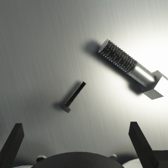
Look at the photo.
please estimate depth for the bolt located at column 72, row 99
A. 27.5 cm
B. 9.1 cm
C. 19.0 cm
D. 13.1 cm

C

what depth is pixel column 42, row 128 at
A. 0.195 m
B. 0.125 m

A

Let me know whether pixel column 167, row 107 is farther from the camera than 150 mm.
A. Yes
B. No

A

